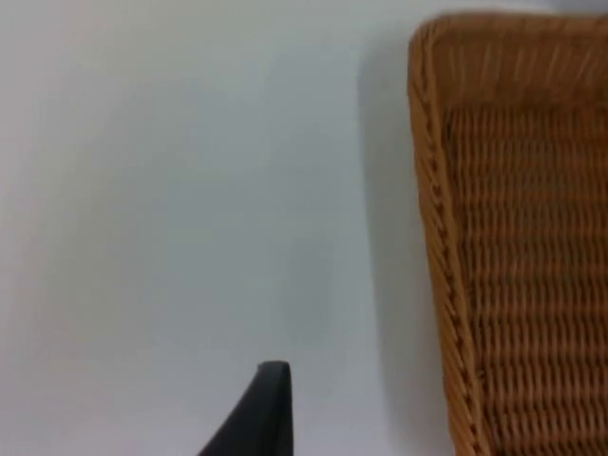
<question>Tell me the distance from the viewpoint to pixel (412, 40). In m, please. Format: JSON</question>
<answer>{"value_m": 0.353}</answer>
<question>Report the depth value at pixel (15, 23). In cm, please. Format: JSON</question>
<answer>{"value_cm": 39.8}</answer>
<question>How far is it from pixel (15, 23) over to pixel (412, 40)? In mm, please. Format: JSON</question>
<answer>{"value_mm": 266}</answer>
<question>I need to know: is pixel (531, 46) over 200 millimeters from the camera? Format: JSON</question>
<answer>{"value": true}</answer>
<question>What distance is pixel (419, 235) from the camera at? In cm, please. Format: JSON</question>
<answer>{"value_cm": 36.1}</answer>
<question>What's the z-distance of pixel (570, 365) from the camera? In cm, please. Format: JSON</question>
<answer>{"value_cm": 33.2}</answer>
